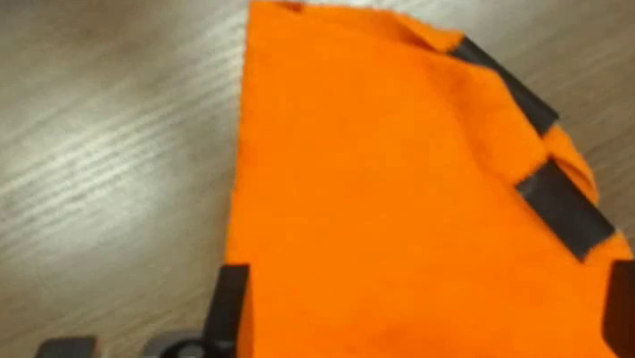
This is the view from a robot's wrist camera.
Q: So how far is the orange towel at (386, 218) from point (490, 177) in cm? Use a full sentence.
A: distance from the orange towel at (386, 218) to point (490, 177) is roughly 4.6cm
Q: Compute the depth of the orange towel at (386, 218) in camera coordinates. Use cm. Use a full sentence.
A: In this image, the depth of the orange towel at (386, 218) is roughly 27.1cm.
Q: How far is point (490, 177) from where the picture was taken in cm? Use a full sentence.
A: The distance between the lens and point (490, 177) is 27.1cm.
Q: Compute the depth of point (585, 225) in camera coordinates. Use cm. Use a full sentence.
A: The range from the camera to point (585, 225) is 26.1cm.
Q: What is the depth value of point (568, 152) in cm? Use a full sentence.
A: In this image, the depth of point (568, 152) is roughly 26.8cm.
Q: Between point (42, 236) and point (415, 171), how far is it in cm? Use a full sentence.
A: In the real scene, point (415, 171) and point (42, 236) are separated by 16.5cm, point to point.
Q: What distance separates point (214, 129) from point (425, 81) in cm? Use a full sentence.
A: In the real scene, point (214, 129) and point (425, 81) are separated by 9.4cm, point to point.
